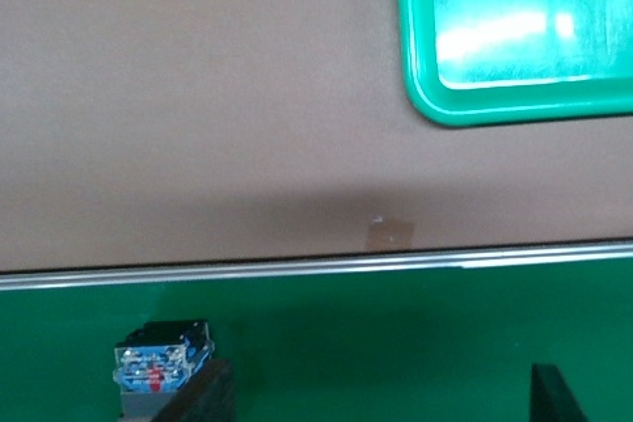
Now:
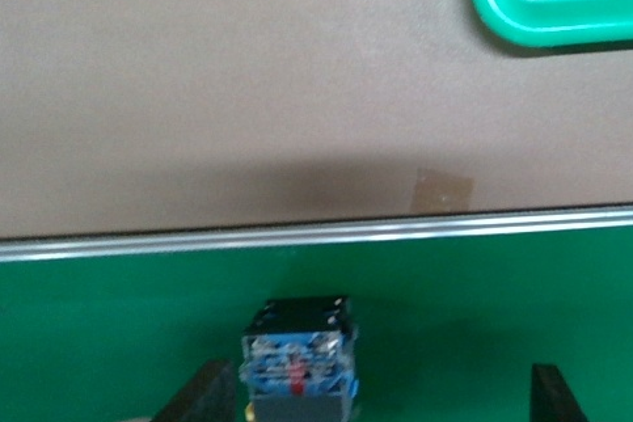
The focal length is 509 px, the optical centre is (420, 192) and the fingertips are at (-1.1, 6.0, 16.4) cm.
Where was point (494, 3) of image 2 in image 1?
[423, 94]
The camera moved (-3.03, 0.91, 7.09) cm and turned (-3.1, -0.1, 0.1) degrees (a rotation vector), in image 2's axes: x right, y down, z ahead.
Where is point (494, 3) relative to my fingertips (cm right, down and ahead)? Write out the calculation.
Same point in image 1: (423, 94)
Lens distortion: small
Corrected for the turn = (423, 94) rotated by (3.1, 0.1, -0.1) degrees = (424, 65)
Disparity in x = 424 − 494 = -70 px
Pixels from centre = 424 − 420 = 4 px
Depth = (focal length × move right − pixels from centre × move ahead) ÷ disparity = (509 × (-3.03) − 4 × 7.09) ÷ (-70) = (-1542.27 − 28.36) ÷ (-70) = -1570.63 ÷ (-70) = 22.4 cm
Right of the camera = (x − centre x) × depth ÷ focal length = (494 − 420) × 22.4 ÷ 509 = 3.3 cm
Down from the camera = (y − centre y) × depth ÷ focal length = (3 − 192) × 22.4 ÷ 509 = -8.3 cm
From the fingertips = (right, down, depth) − fingertips = (3.3, -8.3, 22.4) − (-1.1, 6.0, 16.4) = (4.4, -14.3, 6.0) cm
Between the fingers? no
